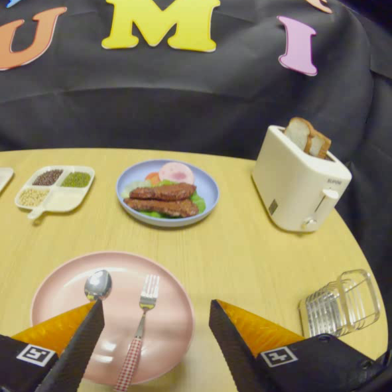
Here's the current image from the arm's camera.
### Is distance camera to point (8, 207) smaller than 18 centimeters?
no

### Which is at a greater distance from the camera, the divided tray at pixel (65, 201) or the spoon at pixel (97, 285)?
divided tray

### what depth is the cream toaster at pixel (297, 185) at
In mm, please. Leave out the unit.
351

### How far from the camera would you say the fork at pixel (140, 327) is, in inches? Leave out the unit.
7.9

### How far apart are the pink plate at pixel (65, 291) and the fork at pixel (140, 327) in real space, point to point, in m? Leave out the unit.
0.114

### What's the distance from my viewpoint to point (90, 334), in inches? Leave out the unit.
3.4

